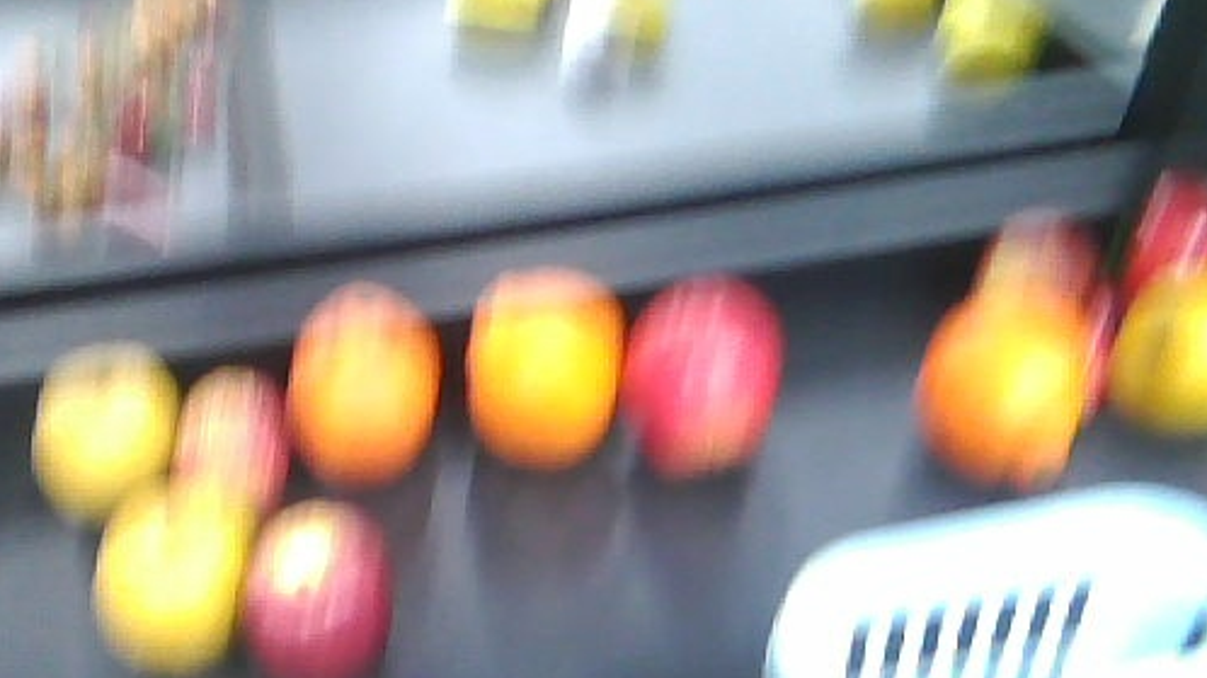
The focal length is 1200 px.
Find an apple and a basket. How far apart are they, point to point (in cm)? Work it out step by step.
Apple: pixel (706, 347), depth ≈ 70.2 cm
Basket: pixel (1130, 606), depth ≈ 49.4 cm
Gap across the image ≈ 19.6 cm
Depth gap = 70.2 − 49.4 = 20.8 cm
Total distance = √(gap across the image² + depth gap²) = √(19.6² + 20.8²) = 28.6 cm
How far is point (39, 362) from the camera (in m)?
0.80
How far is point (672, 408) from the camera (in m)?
0.69
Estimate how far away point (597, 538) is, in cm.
72.1
